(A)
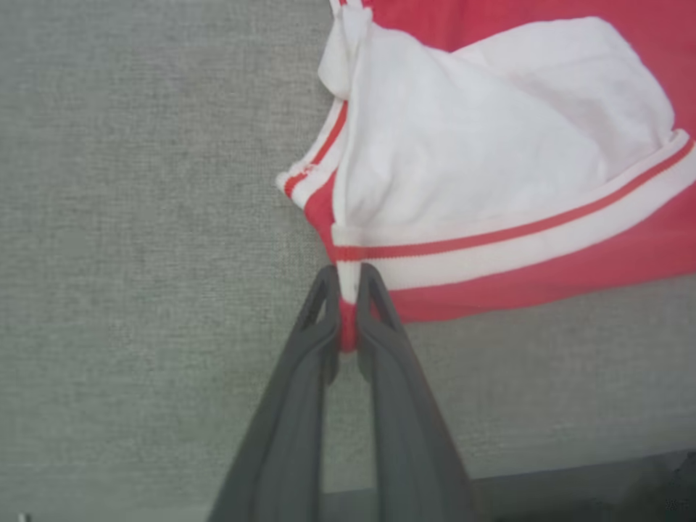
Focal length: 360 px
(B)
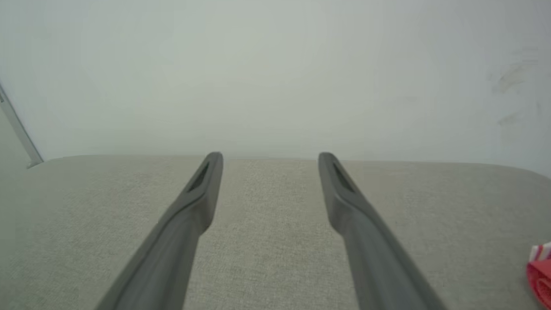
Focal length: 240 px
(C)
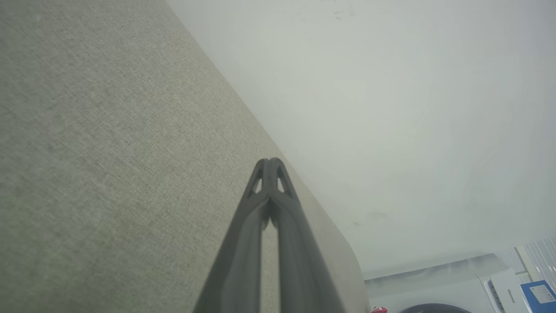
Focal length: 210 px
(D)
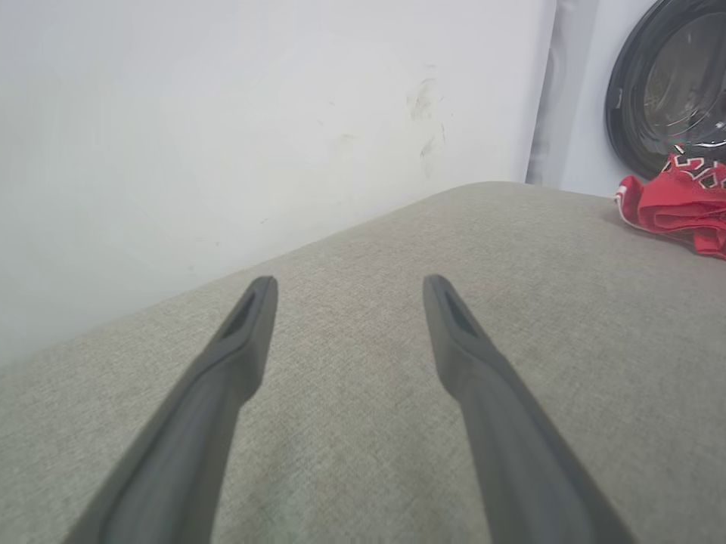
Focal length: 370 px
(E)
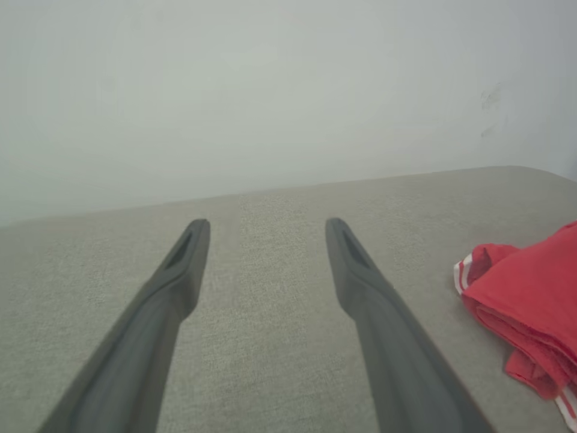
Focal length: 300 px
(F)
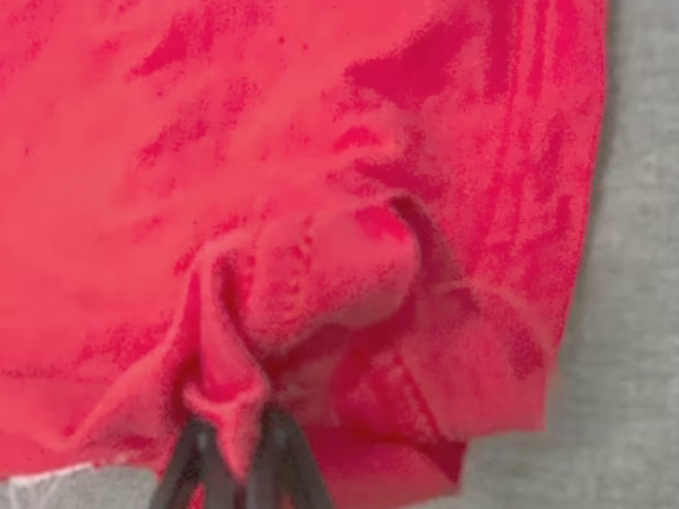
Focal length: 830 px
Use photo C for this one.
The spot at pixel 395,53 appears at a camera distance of 52.7 centimeters.
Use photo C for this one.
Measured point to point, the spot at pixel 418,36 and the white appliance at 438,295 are 115.0 centimeters apart.
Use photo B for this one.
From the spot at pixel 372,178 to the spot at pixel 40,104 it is 104.7 centimeters.
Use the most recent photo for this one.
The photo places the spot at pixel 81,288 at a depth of 18.7 centimeters.
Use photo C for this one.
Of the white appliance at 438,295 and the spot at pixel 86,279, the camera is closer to the spot at pixel 86,279.
